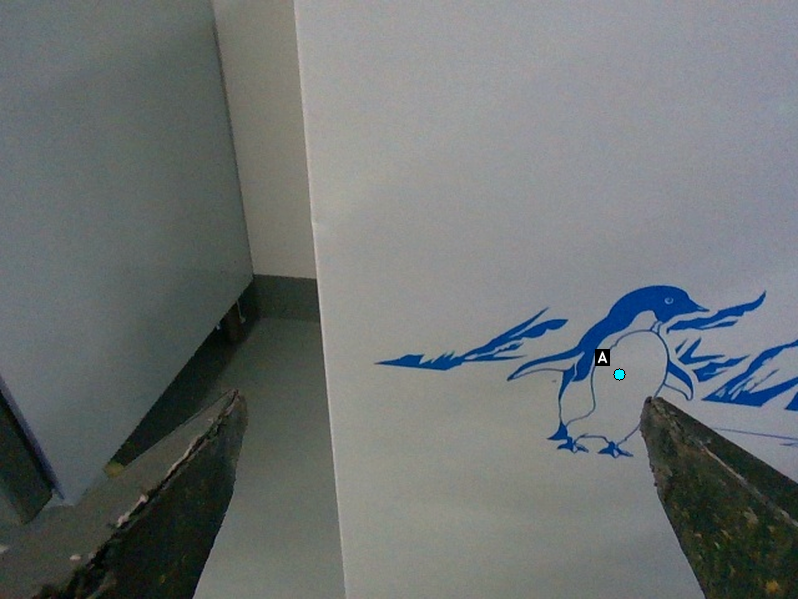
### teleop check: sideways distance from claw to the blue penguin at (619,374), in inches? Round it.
right by 5 inches

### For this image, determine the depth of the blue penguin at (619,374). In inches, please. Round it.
approx. 12 inches

